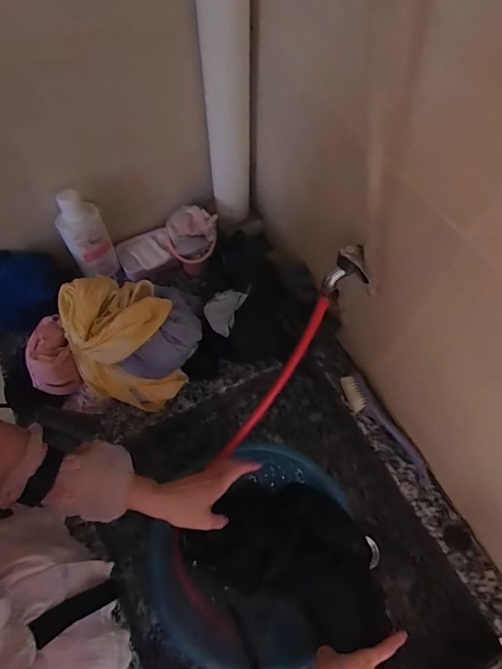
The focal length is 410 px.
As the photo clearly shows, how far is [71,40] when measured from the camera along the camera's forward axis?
0.516m

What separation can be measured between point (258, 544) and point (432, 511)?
0.295 metres

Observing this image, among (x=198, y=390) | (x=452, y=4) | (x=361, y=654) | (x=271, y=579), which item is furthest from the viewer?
(x=198, y=390)

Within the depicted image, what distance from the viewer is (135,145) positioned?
717mm

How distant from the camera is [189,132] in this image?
2.435 ft

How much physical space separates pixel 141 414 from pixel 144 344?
18.5 cm

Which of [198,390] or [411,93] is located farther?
[198,390]

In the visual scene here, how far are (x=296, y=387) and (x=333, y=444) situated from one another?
5.85 inches

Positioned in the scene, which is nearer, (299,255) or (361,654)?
(361,654)

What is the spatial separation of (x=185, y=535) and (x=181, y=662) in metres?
0.209

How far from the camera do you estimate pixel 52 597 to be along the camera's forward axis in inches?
16.93

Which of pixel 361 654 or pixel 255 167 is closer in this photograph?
pixel 361 654

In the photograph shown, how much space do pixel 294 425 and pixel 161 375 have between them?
38.7 centimetres

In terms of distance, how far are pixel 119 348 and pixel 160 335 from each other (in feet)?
0.208

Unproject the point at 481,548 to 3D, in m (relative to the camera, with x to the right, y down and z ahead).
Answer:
(0.366, 0.339, 0.655)

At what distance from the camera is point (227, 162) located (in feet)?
2.626

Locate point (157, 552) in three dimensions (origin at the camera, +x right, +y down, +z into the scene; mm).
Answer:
(-177, 413, 784)

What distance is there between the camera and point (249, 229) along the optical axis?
92.2 cm

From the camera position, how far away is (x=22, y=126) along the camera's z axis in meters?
0.617

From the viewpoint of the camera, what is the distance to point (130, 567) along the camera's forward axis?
2.537 feet

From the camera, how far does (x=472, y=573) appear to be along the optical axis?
0.638 metres

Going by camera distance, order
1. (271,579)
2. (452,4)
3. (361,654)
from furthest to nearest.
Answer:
1. (271,579)
2. (361,654)
3. (452,4)

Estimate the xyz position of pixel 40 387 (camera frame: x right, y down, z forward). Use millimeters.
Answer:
(-343, 86, 675)
